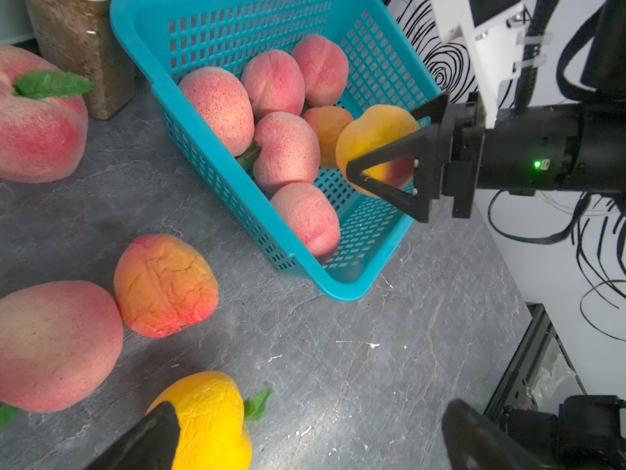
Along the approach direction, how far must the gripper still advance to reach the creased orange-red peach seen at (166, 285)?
Approx. 10.0 centimeters.
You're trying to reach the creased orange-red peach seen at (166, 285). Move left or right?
Left!
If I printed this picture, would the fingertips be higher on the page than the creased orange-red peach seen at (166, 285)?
No.
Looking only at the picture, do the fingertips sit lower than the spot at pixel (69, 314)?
Yes.
